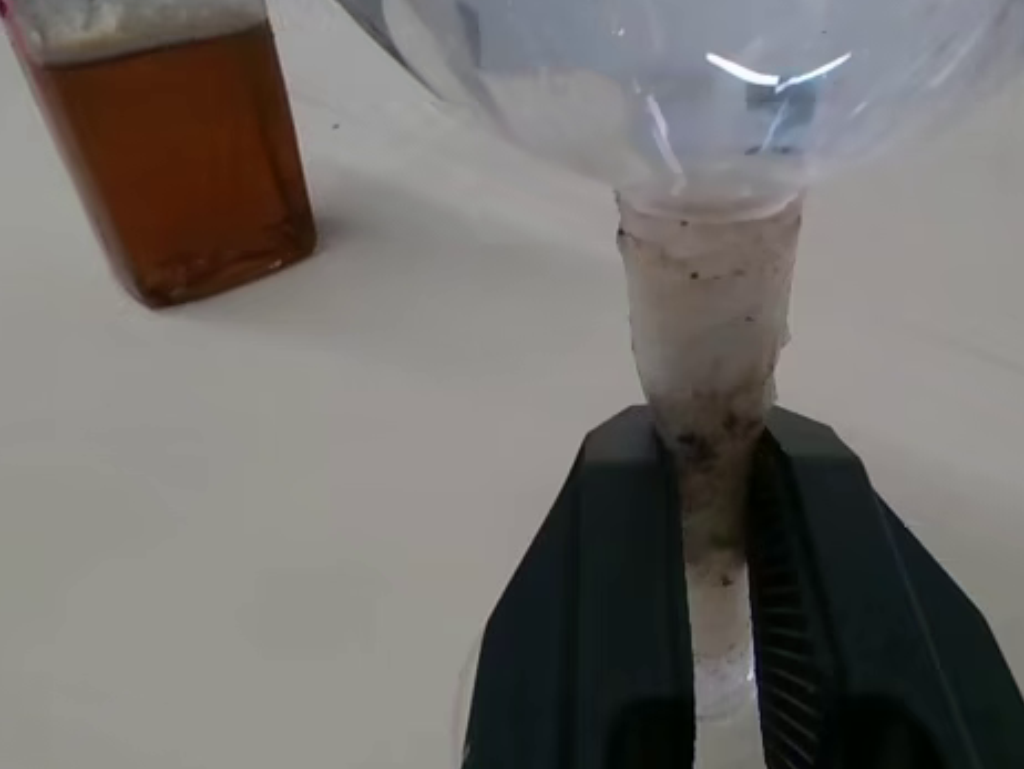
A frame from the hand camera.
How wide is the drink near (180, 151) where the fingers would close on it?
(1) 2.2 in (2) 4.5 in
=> (1) 2.2 in
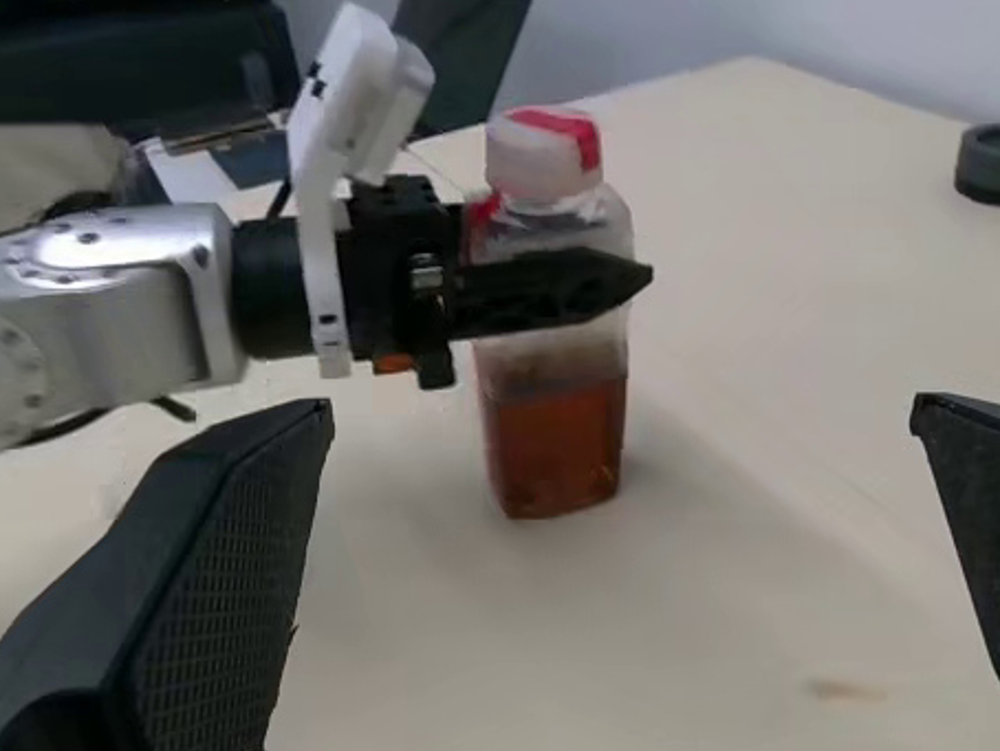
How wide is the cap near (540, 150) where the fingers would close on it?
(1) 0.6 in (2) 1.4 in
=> (2) 1.4 in
